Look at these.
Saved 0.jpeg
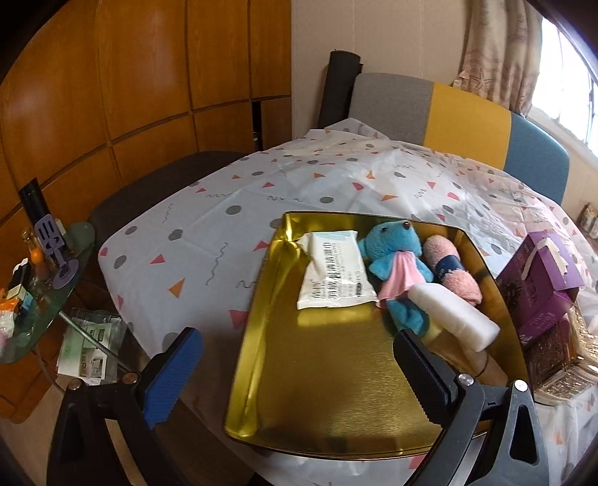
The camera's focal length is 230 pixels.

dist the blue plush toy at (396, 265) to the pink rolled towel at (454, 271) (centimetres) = 8.6
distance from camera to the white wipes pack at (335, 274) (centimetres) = 24.8
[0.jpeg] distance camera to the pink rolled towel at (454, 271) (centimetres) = 23.9
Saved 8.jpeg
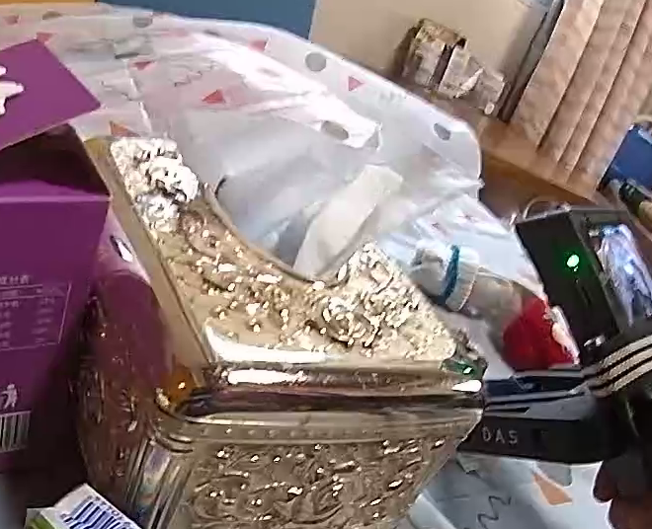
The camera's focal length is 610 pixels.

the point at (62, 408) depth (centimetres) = 20.3
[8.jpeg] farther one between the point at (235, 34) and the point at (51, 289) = point at (235, 34)
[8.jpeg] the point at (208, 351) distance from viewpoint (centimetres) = 15.5
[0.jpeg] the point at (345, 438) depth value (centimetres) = 15.1
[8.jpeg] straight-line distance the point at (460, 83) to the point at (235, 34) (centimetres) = 83.1
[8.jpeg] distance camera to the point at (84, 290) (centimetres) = 18.3
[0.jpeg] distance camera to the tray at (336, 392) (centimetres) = 18.4
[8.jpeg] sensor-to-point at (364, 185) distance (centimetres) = 21.4
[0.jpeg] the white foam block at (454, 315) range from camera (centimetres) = 16.2
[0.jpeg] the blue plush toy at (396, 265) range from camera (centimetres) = 24.0
